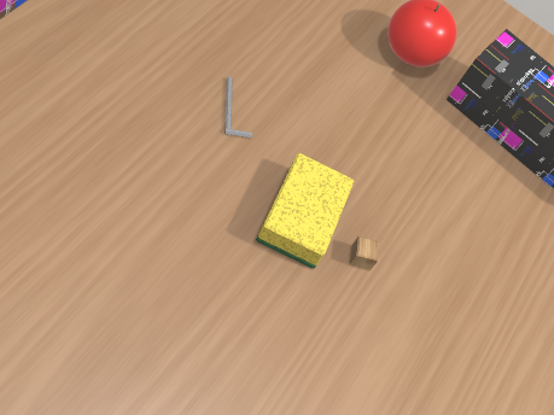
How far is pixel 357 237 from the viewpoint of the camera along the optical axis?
30.57 inches

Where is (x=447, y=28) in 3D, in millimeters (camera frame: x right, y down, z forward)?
(173, -182, 881)

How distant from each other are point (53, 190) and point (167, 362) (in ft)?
0.574

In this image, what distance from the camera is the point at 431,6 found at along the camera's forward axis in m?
0.884

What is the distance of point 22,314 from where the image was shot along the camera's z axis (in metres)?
0.678

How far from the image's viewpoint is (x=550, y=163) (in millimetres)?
875

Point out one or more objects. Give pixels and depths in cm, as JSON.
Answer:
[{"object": "box", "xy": [552, 126], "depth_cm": 84.7}, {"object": "hex key", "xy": [228, 114], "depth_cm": 82.1}, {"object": "block", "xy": [365, 252], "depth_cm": 76.7}, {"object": "sponge", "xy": [305, 211], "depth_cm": 76.0}]

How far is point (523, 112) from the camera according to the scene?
860 millimetres

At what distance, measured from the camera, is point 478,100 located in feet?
2.913

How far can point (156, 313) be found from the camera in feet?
2.323

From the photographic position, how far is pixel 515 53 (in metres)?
0.877

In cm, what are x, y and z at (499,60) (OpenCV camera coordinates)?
(22.2, -14.7, 86.4)
